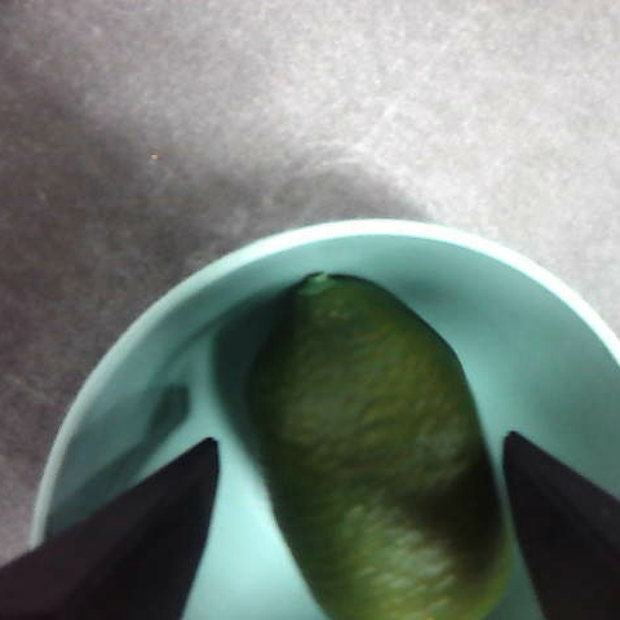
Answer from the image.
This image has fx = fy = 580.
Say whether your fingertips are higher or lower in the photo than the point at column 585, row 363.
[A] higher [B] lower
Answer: B
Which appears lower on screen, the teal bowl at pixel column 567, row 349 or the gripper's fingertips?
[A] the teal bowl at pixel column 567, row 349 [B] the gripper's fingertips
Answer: B
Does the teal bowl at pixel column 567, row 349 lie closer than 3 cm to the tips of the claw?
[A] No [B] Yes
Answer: A
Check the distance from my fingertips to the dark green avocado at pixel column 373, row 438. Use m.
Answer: 0.015 m
